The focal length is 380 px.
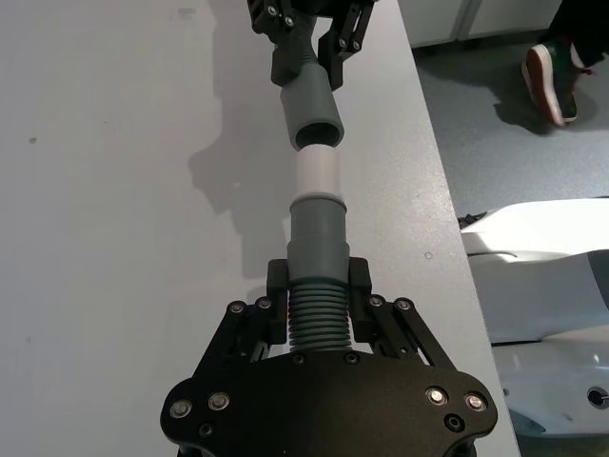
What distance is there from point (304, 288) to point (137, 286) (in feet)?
0.449

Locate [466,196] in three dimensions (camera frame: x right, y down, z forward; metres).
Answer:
(0.441, -0.091, 1.010)

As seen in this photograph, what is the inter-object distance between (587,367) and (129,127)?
0.586 m

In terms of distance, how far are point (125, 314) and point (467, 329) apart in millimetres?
212

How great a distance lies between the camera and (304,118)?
0.188m

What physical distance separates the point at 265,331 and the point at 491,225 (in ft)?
1.672

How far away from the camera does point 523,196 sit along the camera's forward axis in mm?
1009

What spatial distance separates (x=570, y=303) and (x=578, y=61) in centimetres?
96.2

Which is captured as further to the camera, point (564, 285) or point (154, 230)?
point (564, 285)

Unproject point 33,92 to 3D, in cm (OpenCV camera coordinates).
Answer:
(-23.6, -12.0, 32.4)

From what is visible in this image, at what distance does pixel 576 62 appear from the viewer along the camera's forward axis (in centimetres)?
103.8

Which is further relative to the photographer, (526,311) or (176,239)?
(526,311)

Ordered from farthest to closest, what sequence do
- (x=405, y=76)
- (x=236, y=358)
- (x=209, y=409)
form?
1. (x=405, y=76)
2. (x=236, y=358)
3. (x=209, y=409)

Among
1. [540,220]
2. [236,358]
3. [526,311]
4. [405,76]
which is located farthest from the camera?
[540,220]

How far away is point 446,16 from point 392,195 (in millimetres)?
1108

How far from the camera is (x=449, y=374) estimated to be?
0.113 m

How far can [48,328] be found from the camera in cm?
22.6

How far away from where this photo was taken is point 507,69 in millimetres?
1245

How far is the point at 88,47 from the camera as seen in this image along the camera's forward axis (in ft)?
1.178

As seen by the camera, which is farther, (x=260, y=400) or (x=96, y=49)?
(x=96, y=49)

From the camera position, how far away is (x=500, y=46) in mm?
1300

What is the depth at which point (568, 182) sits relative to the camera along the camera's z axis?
1.031m

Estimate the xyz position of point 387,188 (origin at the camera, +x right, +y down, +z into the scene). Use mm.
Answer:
(63, -31, 279)
